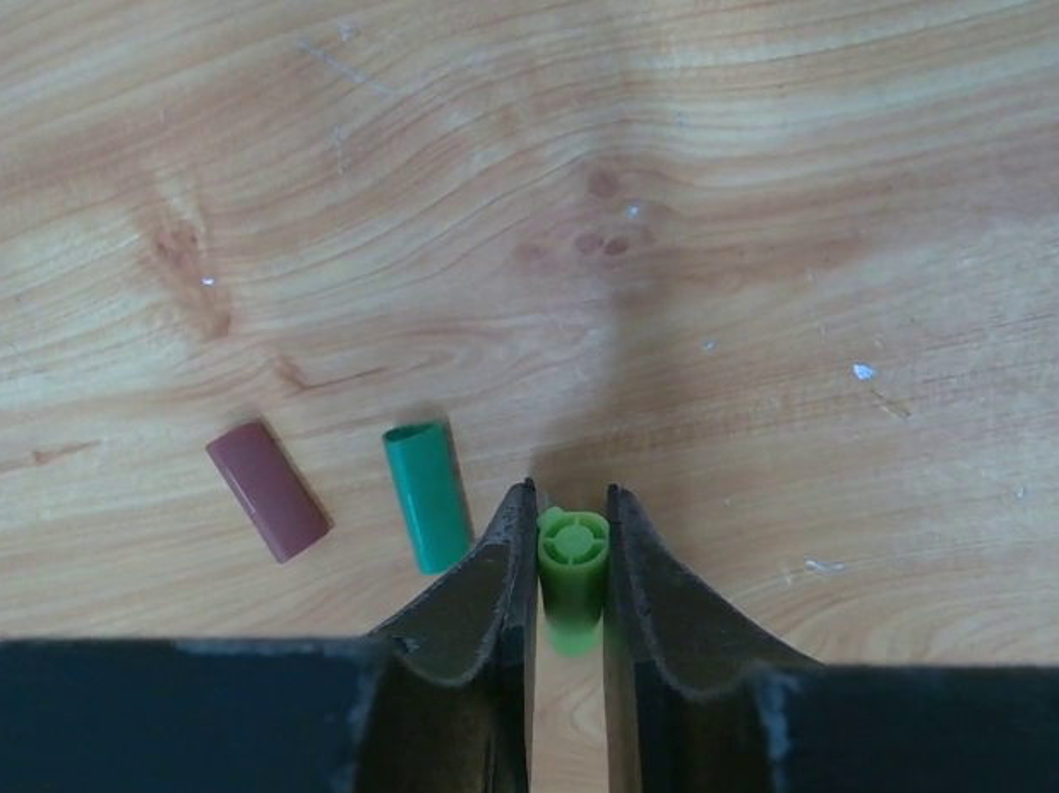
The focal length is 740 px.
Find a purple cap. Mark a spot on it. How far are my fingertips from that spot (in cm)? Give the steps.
Where the fingertips would meet: at (576, 505), depth ≈ 14.9 cm
Purple cap: at (285, 514), depth ≈ 16.2 cm
Ahead = object depth - fingertip depth = 16.2 - 14.9 = 1.3 cm
Right of the fingertips ≈ -6.4 cm
Down from the fingertips ≈ 0.4 cm
Distance = √(ahead² + right² + down²) = √(1.3² + (-6.4)² + 0.4²) = 6.5 cm
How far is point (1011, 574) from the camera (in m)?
0.14
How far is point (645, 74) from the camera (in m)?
0.13
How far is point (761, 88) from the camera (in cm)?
12.5
